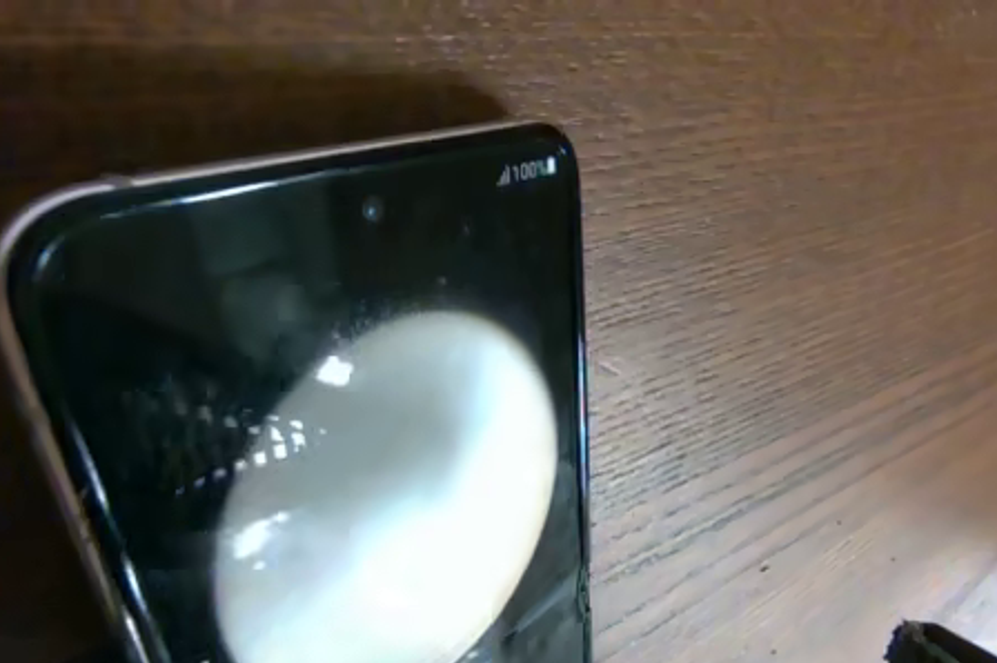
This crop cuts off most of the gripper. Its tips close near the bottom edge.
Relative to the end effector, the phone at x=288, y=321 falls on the left.
